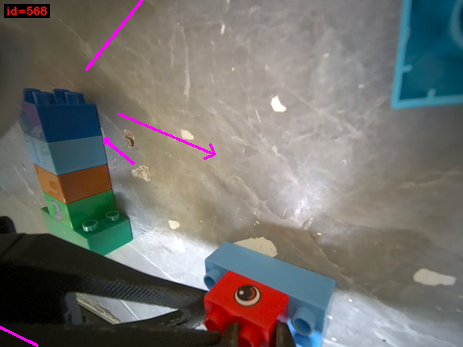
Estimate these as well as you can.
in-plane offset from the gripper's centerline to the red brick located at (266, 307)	5 mm right; 15 mm up
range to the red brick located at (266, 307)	89 mm
